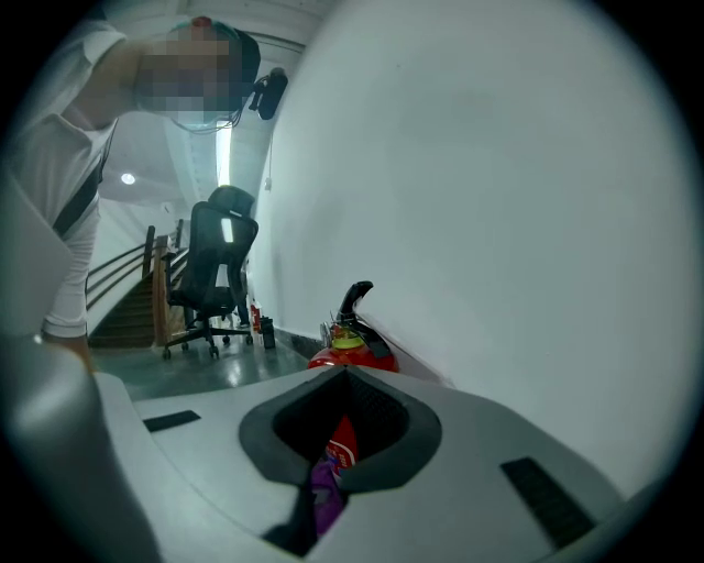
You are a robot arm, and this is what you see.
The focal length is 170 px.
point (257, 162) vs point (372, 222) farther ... Point (257, 162).
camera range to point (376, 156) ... 9.7 inches.
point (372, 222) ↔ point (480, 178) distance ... 6.8 inches.
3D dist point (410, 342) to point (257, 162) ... 119.9 inches.
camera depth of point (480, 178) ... 5.1 inches.
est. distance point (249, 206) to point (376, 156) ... 43.8 inches.
